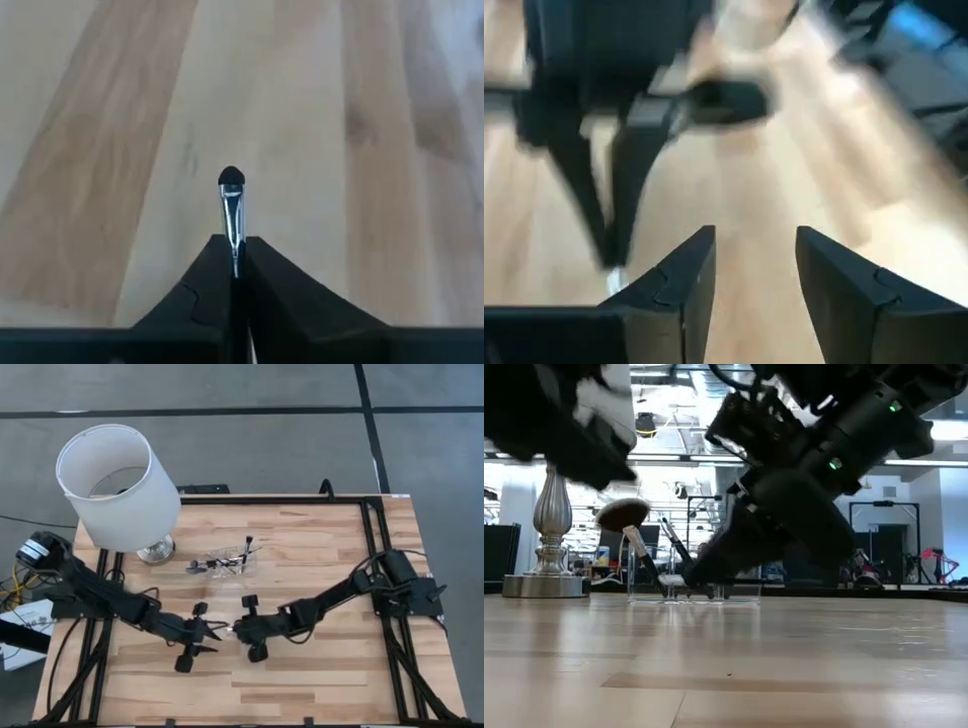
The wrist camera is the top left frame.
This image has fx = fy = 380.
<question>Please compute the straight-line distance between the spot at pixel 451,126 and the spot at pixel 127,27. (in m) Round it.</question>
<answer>I get 0.18 m.</answer>
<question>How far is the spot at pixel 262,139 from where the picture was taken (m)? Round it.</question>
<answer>It's roughly 0.17 m from the lens.</answer>
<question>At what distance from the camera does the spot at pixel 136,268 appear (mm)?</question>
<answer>I'd estimate 125 mm.</answer>
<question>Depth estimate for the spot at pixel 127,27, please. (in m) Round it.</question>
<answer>Maybe 0.17 m.</answer>
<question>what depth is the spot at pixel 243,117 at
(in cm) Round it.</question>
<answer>It's about 17 cm away.</answer>
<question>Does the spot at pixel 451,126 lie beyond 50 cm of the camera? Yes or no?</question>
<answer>no</answer>
